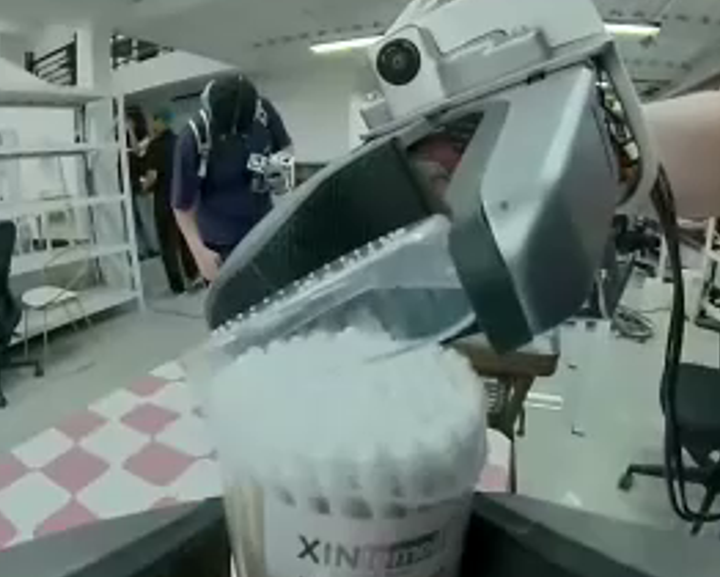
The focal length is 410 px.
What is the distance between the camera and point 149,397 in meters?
0.61

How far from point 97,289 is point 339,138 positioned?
13.014ft

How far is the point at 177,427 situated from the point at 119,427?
89 millimetres

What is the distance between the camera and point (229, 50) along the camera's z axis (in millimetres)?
4720

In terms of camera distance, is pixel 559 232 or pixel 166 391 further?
pixel 166 391

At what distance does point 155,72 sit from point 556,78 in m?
6.42

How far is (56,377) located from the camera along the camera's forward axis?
86.49 inches

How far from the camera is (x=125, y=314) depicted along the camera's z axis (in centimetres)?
332.1

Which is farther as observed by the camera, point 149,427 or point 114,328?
point 114,328

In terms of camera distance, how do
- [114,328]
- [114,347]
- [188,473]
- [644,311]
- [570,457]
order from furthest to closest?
[644,311], [114,328], [114,347], [570,457], [188,473]

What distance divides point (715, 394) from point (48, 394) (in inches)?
125.39

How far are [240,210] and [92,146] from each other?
211.8 centimetres

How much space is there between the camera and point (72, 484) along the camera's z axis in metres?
0.41

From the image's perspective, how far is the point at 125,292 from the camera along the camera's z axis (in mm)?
3531

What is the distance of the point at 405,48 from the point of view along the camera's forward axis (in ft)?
0.50

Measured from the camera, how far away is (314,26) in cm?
431.5

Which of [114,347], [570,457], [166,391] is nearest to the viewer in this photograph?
[166,391]

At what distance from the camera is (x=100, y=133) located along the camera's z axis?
326.0 cm

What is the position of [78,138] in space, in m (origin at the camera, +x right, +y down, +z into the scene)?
(-2.583, -1.409, 3.278)

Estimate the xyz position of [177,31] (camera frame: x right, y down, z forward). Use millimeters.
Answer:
(-1914, -2754, 3811)

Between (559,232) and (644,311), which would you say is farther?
(644,311)

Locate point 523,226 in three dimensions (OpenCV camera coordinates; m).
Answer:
(0.027, -0.010, 0.065)

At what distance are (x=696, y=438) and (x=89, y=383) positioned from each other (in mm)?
2911
